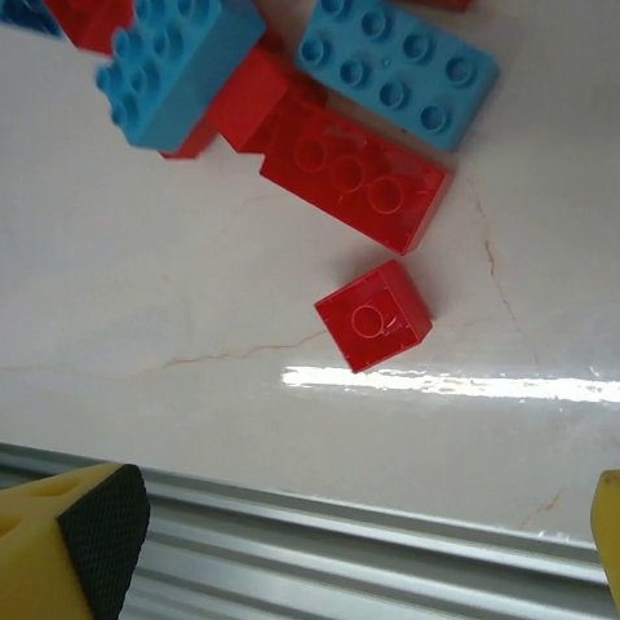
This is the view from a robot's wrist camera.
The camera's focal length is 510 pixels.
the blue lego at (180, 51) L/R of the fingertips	left
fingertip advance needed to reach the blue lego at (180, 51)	113 mm
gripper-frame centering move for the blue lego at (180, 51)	61 mm left; 74 mm up
